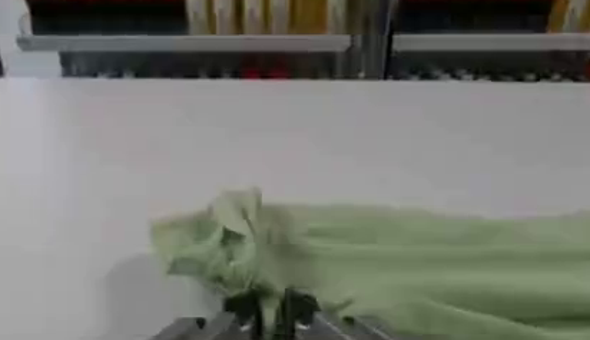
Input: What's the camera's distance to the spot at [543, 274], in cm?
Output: 27
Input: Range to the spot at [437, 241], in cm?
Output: 30
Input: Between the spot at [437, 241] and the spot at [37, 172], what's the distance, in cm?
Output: 30
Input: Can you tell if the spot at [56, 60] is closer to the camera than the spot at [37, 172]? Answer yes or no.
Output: no
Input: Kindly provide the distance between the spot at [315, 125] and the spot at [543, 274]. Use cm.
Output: 25
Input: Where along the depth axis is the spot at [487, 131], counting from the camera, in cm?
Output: 48
